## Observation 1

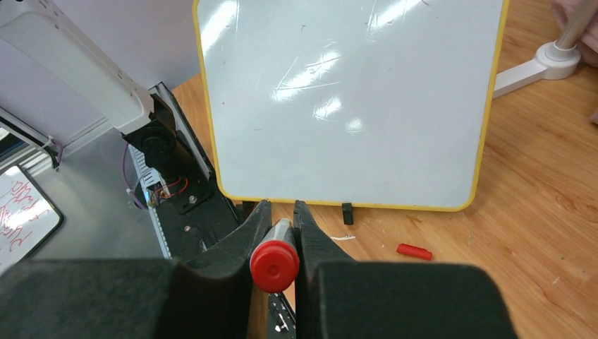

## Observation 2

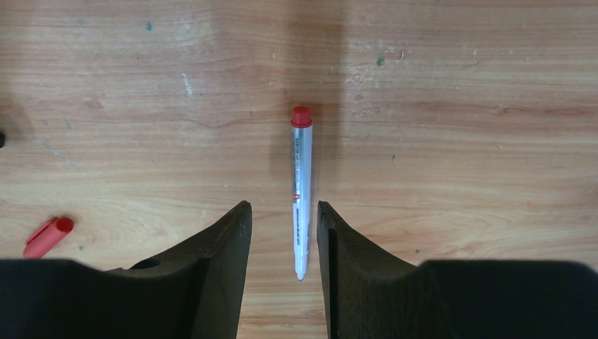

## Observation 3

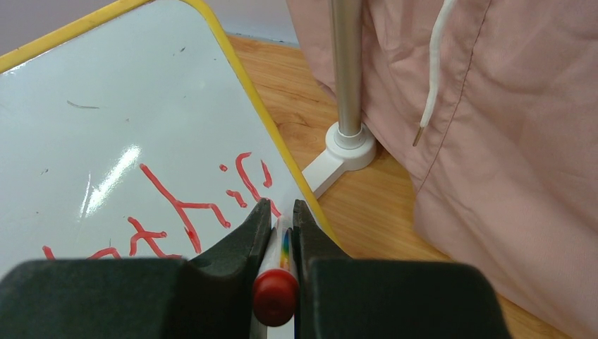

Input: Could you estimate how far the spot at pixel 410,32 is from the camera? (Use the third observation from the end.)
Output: 33.5 centimeters
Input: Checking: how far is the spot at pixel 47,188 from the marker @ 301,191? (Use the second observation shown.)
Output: 15.4 centimeters
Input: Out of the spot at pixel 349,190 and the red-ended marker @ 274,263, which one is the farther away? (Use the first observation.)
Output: the spot at pixel 349,190
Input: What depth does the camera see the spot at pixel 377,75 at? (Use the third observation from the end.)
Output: 35.7 centimeters
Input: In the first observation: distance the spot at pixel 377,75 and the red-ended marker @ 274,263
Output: 33.2 centimeters
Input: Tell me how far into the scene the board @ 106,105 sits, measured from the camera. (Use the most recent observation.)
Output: 15.5 centimeters
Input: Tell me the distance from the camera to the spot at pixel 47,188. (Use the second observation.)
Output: 18.2 centimeters
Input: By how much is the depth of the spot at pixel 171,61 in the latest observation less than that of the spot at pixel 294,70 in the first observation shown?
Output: 22.5 centimeters
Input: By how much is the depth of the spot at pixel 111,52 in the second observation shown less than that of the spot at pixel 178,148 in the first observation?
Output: 37.8 centimeters
